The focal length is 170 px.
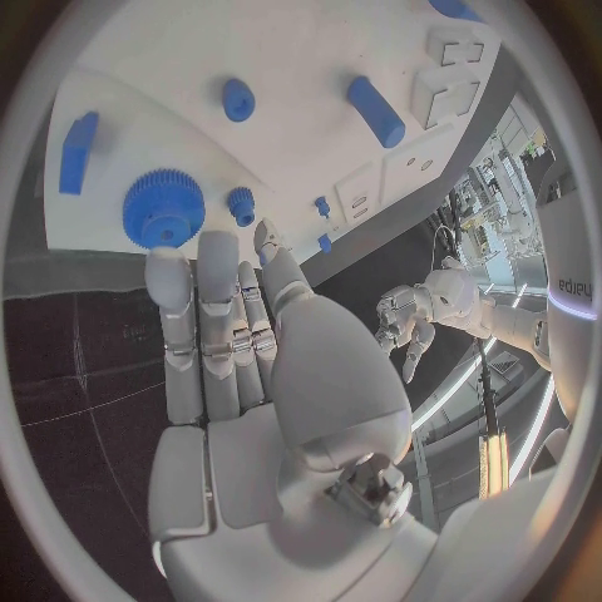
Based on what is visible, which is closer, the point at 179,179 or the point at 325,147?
the point at 179,179

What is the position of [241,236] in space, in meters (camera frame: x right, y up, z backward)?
(-0.061, 0.058, -0.180)

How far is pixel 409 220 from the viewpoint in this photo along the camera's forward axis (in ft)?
1.49

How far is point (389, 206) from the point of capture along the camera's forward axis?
0.29 metres

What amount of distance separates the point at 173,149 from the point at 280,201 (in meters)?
0.11

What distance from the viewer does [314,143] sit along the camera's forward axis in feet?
0.33

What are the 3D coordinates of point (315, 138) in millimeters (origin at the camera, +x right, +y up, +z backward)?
(14, 90, -96)

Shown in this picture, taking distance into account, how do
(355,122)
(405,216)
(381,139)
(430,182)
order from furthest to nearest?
(405,216) → (430,182) → (355,122) → (381,139)

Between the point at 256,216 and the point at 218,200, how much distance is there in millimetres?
49

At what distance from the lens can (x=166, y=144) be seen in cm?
6.2

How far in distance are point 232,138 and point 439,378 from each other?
5.585 ft

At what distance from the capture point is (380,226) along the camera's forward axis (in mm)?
390

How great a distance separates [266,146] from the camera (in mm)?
87

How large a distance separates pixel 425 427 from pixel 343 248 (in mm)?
3151

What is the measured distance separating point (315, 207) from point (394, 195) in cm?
16.0

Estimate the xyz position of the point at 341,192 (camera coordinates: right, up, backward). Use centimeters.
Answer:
(5.5, 10.3, -18.0)

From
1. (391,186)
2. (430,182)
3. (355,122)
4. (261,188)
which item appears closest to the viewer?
(355,122)

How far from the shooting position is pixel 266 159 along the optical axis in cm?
9.7

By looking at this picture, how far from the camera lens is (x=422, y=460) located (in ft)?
5.31

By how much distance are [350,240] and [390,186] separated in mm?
190

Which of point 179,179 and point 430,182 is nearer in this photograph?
point 179,179

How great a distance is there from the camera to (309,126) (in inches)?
3.32

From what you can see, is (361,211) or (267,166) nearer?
(267,166)
